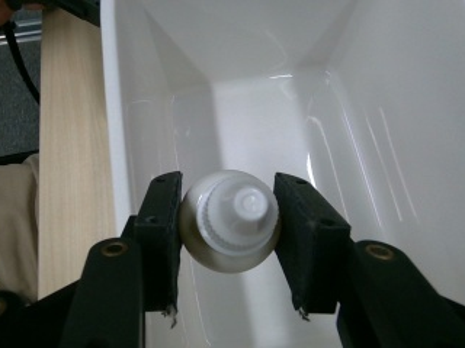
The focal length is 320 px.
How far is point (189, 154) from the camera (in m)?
0.268
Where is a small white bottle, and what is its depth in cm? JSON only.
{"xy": [230, 229], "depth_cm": 8.3}
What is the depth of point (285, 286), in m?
0.235
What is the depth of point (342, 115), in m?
0.267
